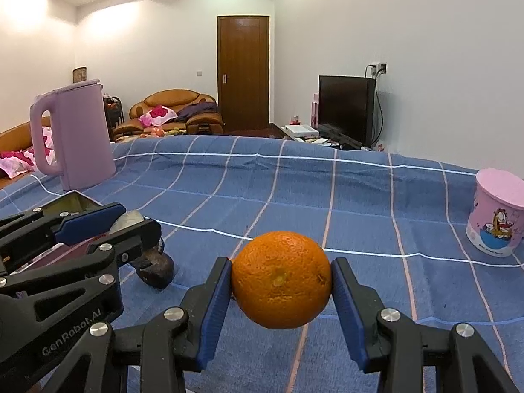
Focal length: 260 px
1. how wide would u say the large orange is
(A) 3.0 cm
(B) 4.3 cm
(B) 4.3 cm
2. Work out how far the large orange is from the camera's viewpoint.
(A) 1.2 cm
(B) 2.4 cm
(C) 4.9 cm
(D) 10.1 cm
(D) 10.1 cm
